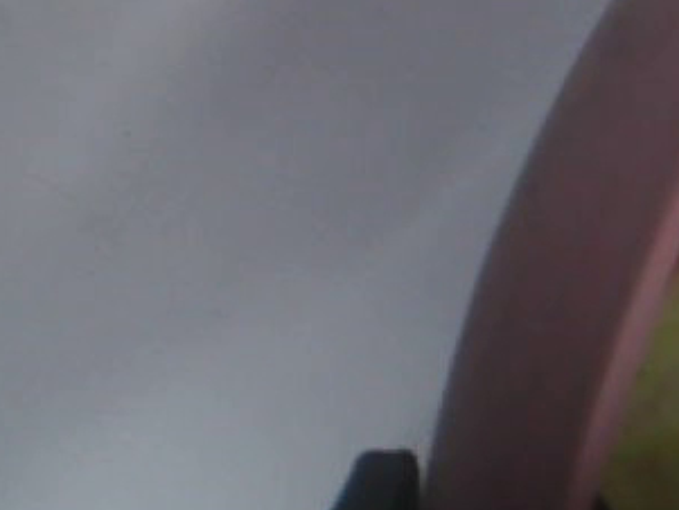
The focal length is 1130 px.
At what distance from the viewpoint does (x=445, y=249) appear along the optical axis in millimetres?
329

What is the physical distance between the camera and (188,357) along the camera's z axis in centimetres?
28.6

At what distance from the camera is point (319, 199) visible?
0.294m

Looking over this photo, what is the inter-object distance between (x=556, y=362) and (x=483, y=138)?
24.7 centimetres

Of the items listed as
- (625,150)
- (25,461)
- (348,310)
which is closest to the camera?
(625,150)

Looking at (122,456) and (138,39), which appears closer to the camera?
(138,39)

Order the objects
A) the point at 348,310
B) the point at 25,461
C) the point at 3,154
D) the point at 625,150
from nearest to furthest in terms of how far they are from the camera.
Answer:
the point at 625,150 < the point at 3,154 < the point at 25,461 < the point at 348,310

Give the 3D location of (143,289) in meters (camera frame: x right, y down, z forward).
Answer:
(-0.046, 0.008, 0.272)

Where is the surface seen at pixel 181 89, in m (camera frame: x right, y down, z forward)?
(-0.035, -0.038, 0.260)

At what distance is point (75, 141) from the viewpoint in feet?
0.819

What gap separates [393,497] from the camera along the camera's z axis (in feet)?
0.338

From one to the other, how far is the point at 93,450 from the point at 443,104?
0.127m

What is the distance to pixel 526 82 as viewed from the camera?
32.6cm

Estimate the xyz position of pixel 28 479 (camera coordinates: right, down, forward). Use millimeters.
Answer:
(-71, 52, 271)

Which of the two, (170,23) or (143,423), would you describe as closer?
(170,23)

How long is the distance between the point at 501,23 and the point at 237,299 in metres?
0.106

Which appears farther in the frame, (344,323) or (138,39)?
(344,323)

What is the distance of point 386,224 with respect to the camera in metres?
0.312

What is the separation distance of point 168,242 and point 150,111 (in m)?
0.032

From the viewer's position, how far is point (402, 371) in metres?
0.334

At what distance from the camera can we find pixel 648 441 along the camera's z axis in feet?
0.365

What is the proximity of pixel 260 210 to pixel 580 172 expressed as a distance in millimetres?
203

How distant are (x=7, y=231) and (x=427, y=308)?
12.9 centimetres
